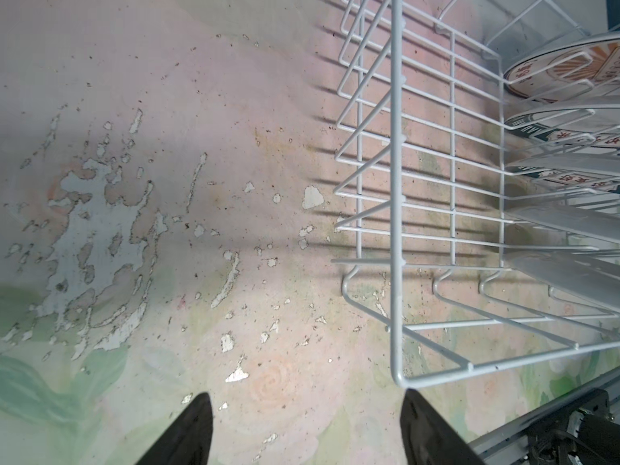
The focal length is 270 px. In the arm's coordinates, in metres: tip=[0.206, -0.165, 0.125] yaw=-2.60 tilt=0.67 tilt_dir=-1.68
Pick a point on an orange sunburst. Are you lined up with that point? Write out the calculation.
Orange sunburst: at (598, 65)
Going straight down, the gripper lands at: (232, 328)
Error right in the picture ≈ 0.324 m
Error up in the picture ≈ 0.222 m
Picture right, in the arm's axes = (cos(yaw), sin(yaw)) = (cos(-2.60), sin(-2.60)) = (-0.857, -0.516)
Picture up, in the arm's axes = (-sin(yaw), cos(yaw)) = (0.516, -0.857)
Move = error right · picture right + error up · picture up = 0.324 · (-0.857, -0.516) + 0.222 · (0.516, -0.857) = (-0.163, -0.357) m
Target = tip + move = (0.206, -0.165) + (-0.163, -0.357) = (0.043, -0.522) m
Length of the move = √((-0.163)² + (-0.357)²) = 0.392 m
Lined up (within 0.02 m)? 0.392 ≥ 0.02, so no
